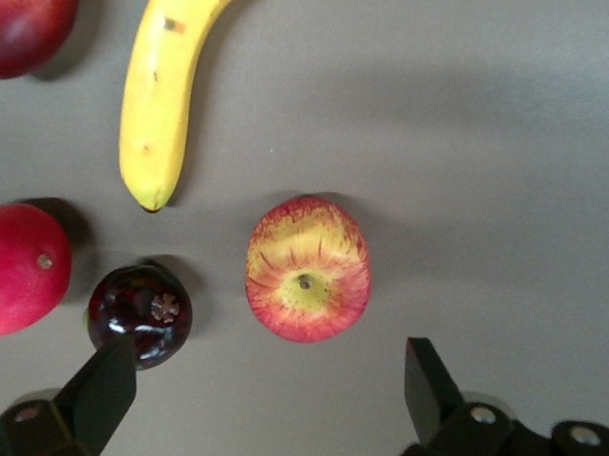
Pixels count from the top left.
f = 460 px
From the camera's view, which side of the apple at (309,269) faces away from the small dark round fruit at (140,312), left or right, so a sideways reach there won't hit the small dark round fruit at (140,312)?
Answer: right
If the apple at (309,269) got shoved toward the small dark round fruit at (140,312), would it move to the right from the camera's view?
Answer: no
